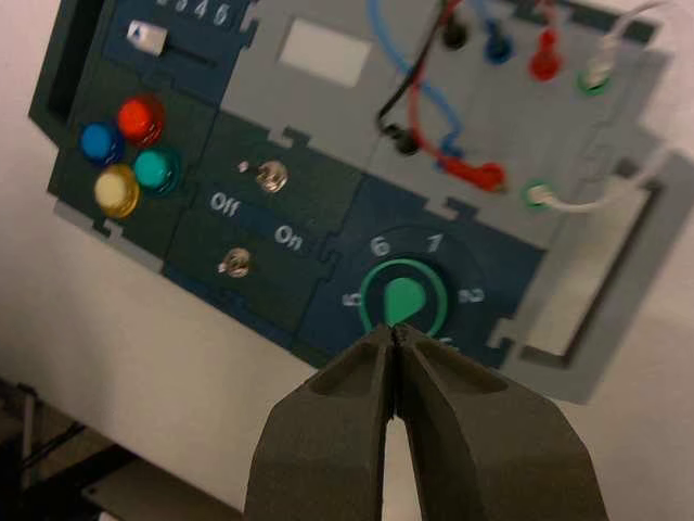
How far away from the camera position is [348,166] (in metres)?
0.250

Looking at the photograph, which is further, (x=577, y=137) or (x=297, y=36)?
(x=297, y=36)

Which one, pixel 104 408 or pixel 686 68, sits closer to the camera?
pixel 686 68

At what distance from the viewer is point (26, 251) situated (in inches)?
18.22

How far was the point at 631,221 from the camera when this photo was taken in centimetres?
23.5

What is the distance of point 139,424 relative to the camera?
42.1cm

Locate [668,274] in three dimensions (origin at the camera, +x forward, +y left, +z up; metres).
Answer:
(0.268, -0.194, -0.008)

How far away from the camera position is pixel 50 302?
1.489ft

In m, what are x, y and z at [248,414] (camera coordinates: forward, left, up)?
(0.381, 0.080, -0.126)

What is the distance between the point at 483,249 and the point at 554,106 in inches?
2.95

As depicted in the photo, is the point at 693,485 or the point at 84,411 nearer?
the point at 693,485

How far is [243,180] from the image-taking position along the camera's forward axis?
27.4 centimetres

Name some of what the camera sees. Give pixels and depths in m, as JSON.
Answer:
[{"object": "bottom switch", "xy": [234, 262], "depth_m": 0.276}]

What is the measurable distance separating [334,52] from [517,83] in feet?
0.325

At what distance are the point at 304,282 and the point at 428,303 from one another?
3.06 inches

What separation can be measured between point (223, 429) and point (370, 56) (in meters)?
0.312

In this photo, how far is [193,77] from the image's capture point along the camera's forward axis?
0.283 m

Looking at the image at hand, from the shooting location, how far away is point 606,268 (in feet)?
0.786
